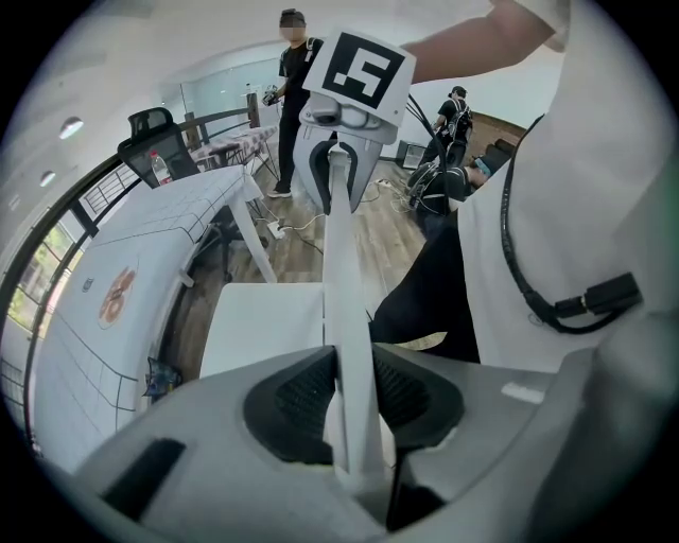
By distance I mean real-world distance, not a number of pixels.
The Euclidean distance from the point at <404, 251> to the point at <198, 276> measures 173.1 centimetres.
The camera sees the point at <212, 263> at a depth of 111.3 centimetres.
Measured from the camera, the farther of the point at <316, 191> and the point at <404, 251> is the point at <404, 251>.
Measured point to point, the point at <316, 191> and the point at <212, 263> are 139.8 centimetres apart.
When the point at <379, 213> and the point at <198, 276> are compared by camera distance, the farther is the point at <379, 213>.
